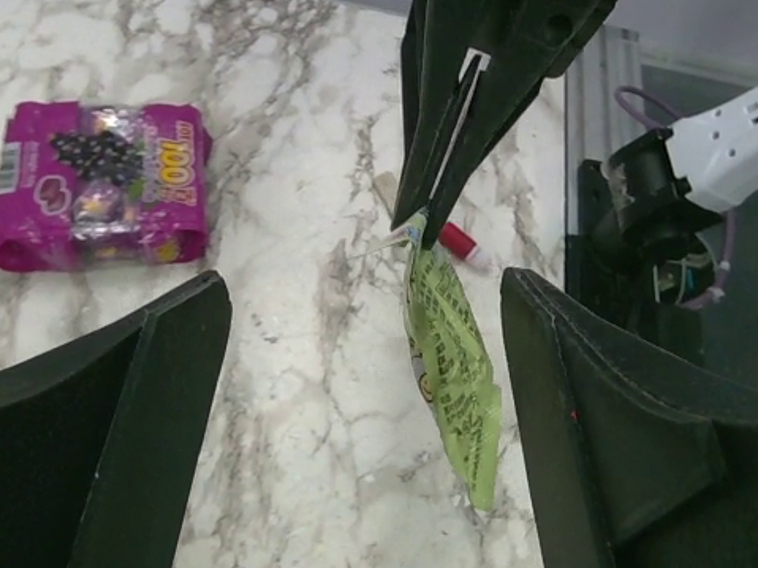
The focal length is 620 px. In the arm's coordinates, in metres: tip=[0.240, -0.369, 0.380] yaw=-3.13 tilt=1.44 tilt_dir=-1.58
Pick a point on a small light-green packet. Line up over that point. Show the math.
Small light-green packet: pixel (453, 367)
Spot straight below the gripper: (308, 495)
Gap right in the picture ≈ 0.030 m
Gap up in the picture ≈ -0.008 m, ignoring height (the point only appears above the landing spot because of the viewpoint)
Picture right, in the arm's axes = (cos(yaw), sin(yaw)) = (cos(-3.13), sin(-3.13)) = (-1.000, -0.012)
Picture up, in the arm's axes = (-sin(yaw), cos(yaw)) = (0.012, -1.000)
Move = gap right × picture right + gap up × picture up = 0.030 × (-1.000, -0.012) + (-0.008) × (0.012, -1.000) = (-0.030, 0.008) m
New position = tip + move = (0.240, -0.369) + (-0.030, 0.008) = (0.210, -0.361) m
Distance to move = √((-0.030)² + 0.008²) = 0.031 m
Lined up before the move (within 0.02 m)? 0.031 ≥ 0.02, so no
